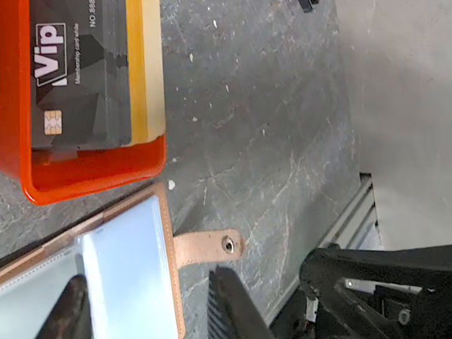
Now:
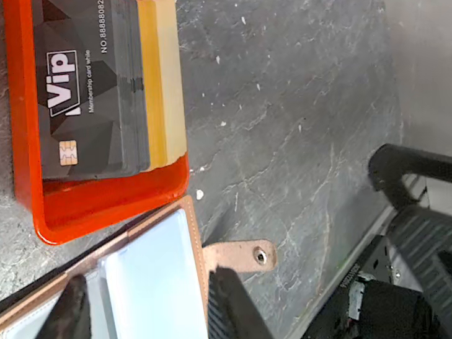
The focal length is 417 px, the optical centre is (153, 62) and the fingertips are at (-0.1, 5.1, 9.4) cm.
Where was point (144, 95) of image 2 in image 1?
[128, 72]
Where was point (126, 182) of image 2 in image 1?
[108, 155]
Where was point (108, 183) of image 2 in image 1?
[91, 155]
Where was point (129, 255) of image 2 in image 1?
[104, 235]
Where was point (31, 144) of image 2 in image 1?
[23, 102]
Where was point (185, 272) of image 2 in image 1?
[156, 258]
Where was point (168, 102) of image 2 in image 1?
[149, 82]
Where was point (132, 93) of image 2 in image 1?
[118, 68]
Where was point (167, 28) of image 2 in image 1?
[151, 12]
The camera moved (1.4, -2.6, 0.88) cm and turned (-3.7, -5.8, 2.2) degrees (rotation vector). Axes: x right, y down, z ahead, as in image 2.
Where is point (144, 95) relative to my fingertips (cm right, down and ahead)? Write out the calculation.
In image 1: (128, 72)
Lens distortion: small
With the camera's turn undone = (128, 72) rotated by (3.7, 5.8, -2.2) degrees = (170, 45)
Disparity in y = 45 - 95 = -50 px
Pixels from centre = 45 - 62 = -17 px
Depth = (focal length * move down - pixels from centre * move ahead) / disparity = (417 * (-2.6) - (-17) * 0.88) / (-50) = (-1084.2 - (-14.96)) / (-50) = -1069.24 / (-50) = 21.4 cm
Right of the camera = (x - centre x) * depth / focal length = (144 - 153) * 21.4 / 417 = -0.5 cm
Down from the camera = (y - centre y) * depth / focal length = (95 - 62) * 21.4 / 417 = 1.7 cm
Offset = (right, down, depth) - fingertips = (-0.5, 1.7, 21.4) - (-0.1, 5.1, 9.4) = (-0.4, -3.4, 12.0) cm
Is that point where the fingertips would close? no
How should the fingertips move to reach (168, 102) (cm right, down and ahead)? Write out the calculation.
In image 1: (149, 82)
Lens distortion: small
With the camera's turn undone = (149, 82) rotated by (3.7, 5.8, -2.2) degrees = (192, 54)
Disparity in y = 54 - 102 = -48 px
Pixels from centre = 54 - 62 = -8 px
Depth = (focal length * move down - pixels from centre * move ahead) / disparity = (417 * (-2.6) - (-8) * 0.88) / (-48) = (-1084.2 - (-7.04)) / (-48) = -1077.16 / (-48) = 22.4 cm
Right of the camera = (x - centre x) * depth / focal length = (168 - 153) * 22.4 / 417 = 0.8 cm
Down from the camera = (y - centre y) * depth / focal length = (102 - 62) * 22.4 / 417 = 2.1 cm
Offset = (right, down, depth) - fingertips = (0.8, 2.1, 22.4) - (-0.1, 5.1, 9.4) = (0.9, -3.0, 13.0) cm
Is that point where the fingertips would close? no
